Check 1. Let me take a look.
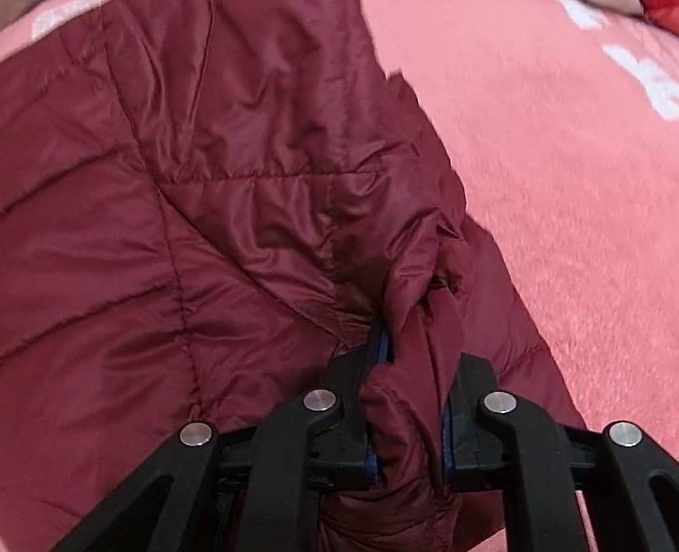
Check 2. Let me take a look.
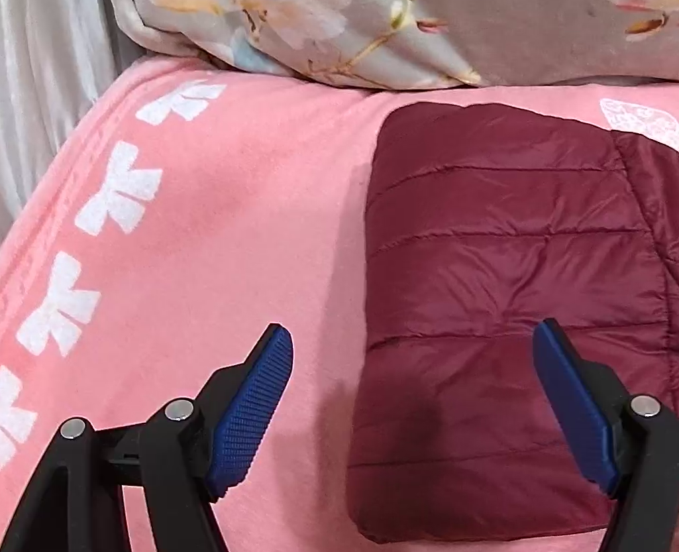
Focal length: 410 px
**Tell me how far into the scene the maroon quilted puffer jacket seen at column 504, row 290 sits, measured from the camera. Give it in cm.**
19.1 centimeters.

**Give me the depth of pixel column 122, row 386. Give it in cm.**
30.0 centimeters.

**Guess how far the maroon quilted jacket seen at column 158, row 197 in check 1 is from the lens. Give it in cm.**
17.7 centimeters.

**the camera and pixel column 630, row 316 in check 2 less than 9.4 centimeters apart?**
No.

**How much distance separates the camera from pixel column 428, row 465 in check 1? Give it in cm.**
7.9 centimeters.

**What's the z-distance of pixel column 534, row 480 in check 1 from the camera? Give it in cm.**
5.3 centimeters.

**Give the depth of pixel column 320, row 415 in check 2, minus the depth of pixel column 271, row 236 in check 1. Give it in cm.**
9.7 centimeters.

